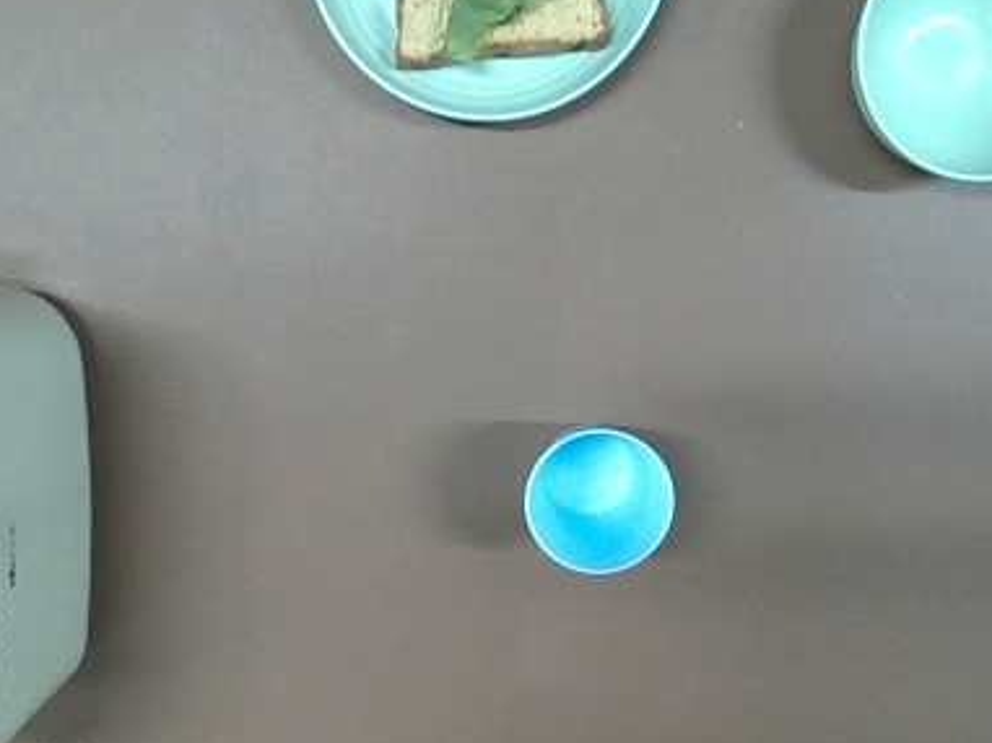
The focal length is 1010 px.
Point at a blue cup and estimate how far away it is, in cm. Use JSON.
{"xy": [598, 489], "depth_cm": 59.7}
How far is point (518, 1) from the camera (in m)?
0.528
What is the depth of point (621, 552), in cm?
55.0
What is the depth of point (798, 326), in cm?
58.8
